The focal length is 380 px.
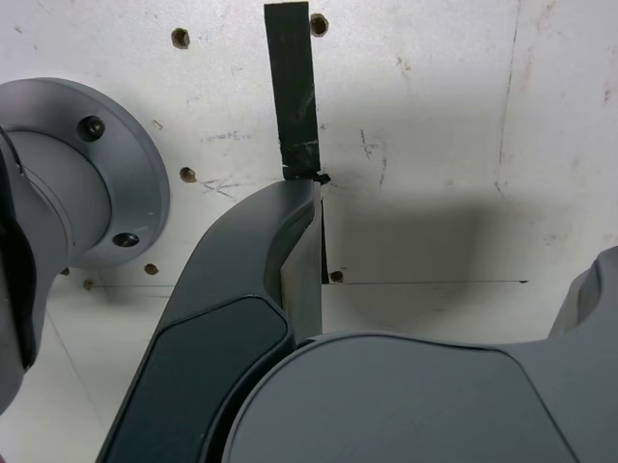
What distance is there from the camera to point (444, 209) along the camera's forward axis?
203 millimetres

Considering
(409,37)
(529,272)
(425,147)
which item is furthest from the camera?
(529,272)

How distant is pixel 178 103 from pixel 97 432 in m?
0.282

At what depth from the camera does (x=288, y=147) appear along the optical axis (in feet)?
0.632

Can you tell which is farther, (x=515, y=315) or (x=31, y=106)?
(x=515, y=315)

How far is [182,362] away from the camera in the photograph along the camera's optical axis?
0.067 metres

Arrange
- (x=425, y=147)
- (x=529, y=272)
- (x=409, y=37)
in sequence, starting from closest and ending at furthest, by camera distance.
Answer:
(x=409, y=37) → (x=425, y=147) → (x=529, y=272)

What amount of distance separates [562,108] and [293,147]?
0.426 feet

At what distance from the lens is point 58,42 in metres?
0.178

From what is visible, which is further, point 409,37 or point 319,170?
point 319,170

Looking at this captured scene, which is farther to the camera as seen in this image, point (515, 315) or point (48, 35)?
point (515, 315)

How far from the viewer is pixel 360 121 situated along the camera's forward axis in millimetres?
185

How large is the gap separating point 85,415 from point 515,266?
0.334 meters

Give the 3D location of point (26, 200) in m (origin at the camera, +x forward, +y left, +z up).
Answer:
(0.138, 0.104, 0.012)

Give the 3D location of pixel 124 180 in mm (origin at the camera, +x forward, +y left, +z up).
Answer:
(189, 91, 26)

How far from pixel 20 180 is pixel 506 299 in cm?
25.0

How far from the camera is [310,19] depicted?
167mm

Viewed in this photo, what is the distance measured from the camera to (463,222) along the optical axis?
0.205 m

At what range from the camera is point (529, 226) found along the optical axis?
0.669ft

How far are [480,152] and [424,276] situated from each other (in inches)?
3.01

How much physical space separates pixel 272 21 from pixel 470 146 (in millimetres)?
112

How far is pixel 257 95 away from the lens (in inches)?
7.19

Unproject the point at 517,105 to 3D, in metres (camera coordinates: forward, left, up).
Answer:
(0.177, -0.100, 0.060)
